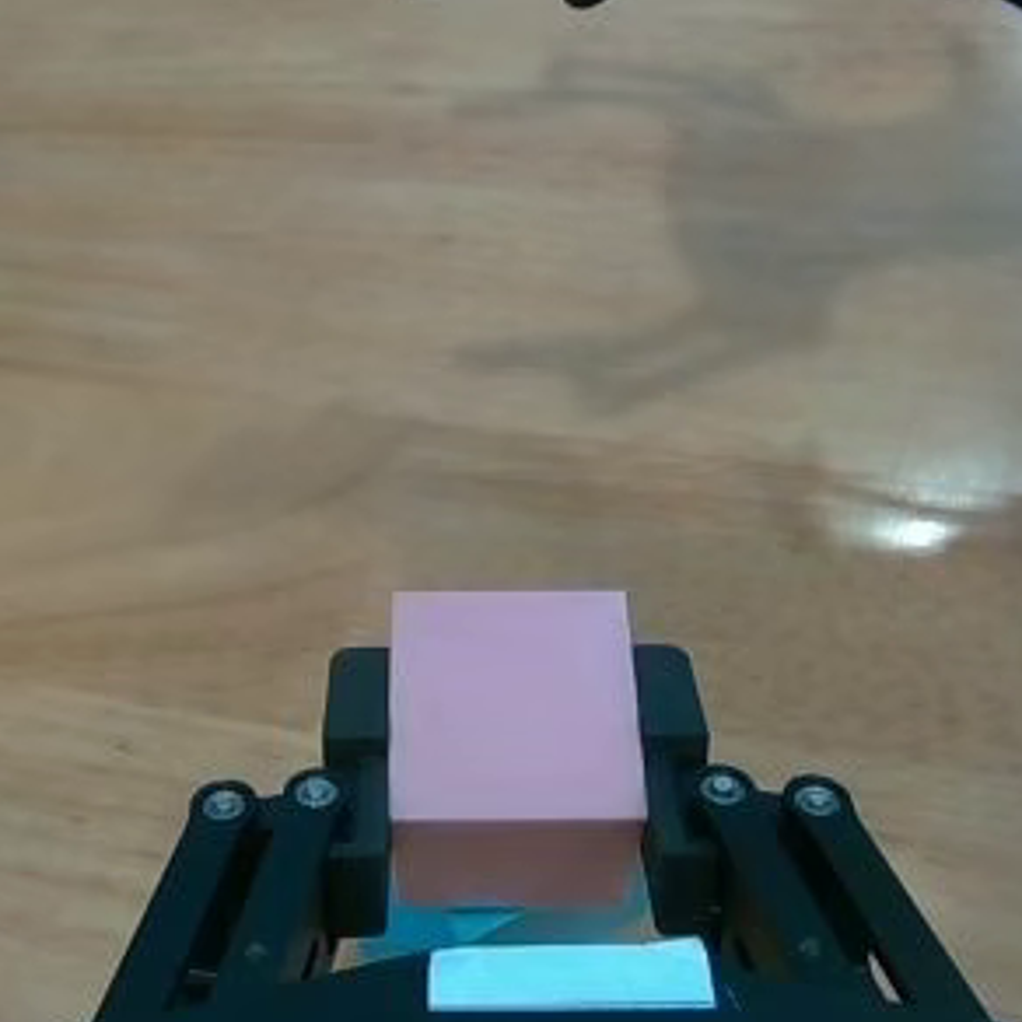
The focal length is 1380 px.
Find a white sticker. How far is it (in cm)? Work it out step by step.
Pixel: (617, 974)
Edges: (428, 974), (708, 974)
Size in pixels = 708 - 428 = 280 px
Actual size ≈ 2.2 cm
Distance = focal length · actual size / size in pixels = 1380 · 2.2 / 280 = 10.8 cm
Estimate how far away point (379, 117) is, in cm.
37.7
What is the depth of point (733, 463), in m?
0.29
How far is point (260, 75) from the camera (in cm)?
39.5
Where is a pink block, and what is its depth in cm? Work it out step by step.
Pixel: (516, 747)
Edges: (516, 593), (516, 904)
Size in pixels = 904 - 593 = 311 px
Actual size ≈ 3.7 cm
Distance = focal length · actual size / size in pixels = 1380 · 3.7 / 311 = 16.4 cm
